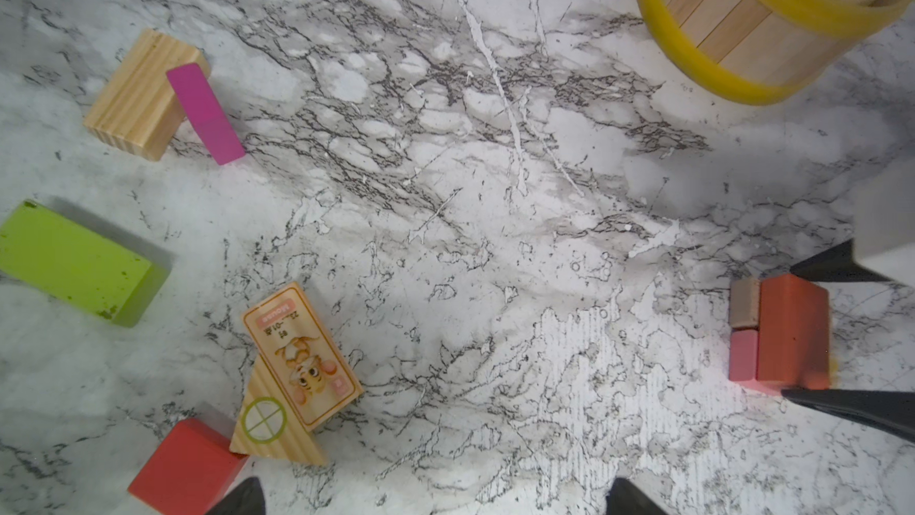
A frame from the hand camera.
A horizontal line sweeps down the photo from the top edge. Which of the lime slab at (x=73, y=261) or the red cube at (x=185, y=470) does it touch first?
the lime slab
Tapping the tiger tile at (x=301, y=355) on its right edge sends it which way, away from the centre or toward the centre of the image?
away from the centre
